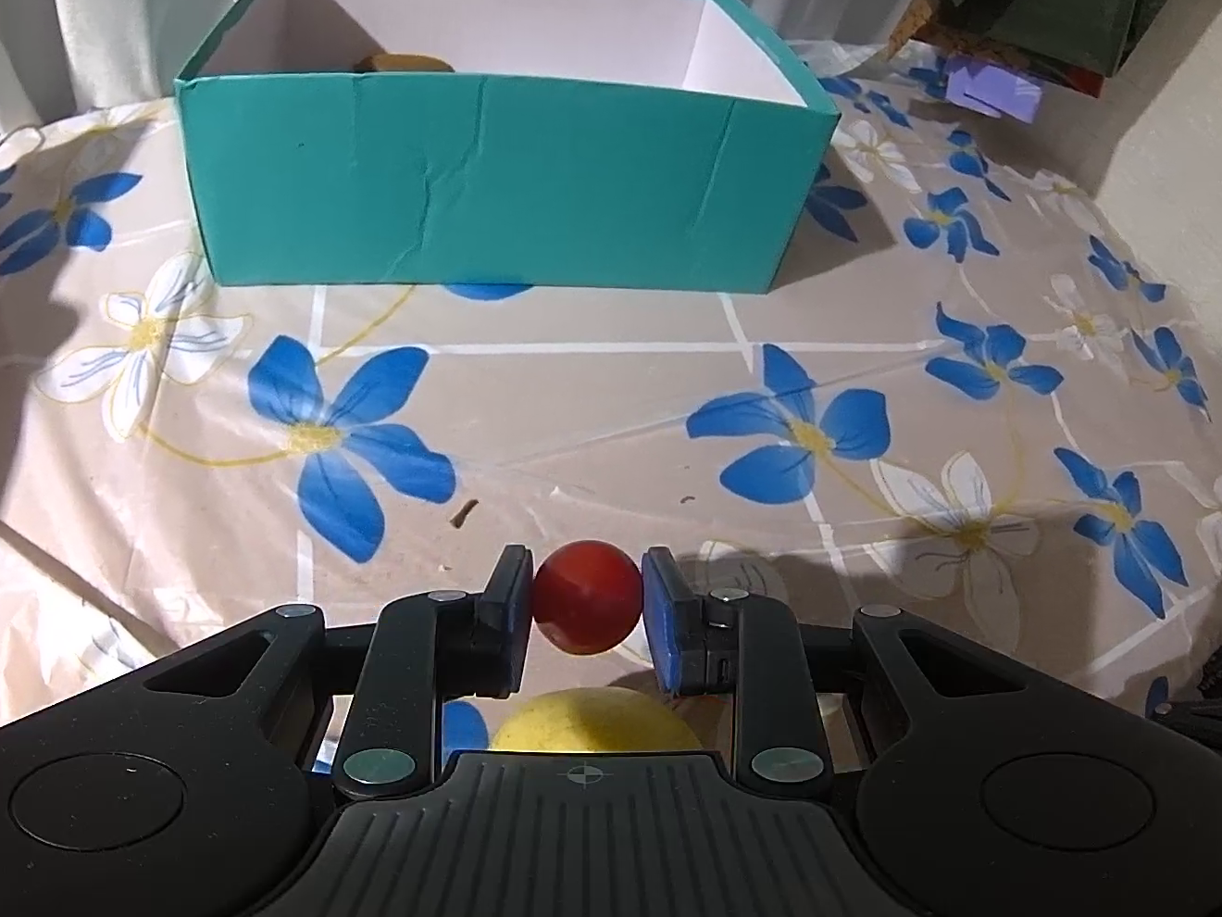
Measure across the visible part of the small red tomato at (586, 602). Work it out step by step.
True size ≈ 2.5 cm
Edges: (586, 540), (586, 655)
Size in pixels = 655 - 540 = 115 px
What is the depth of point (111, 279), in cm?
29.2
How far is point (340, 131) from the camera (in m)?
0.249
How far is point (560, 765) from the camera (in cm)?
6.2
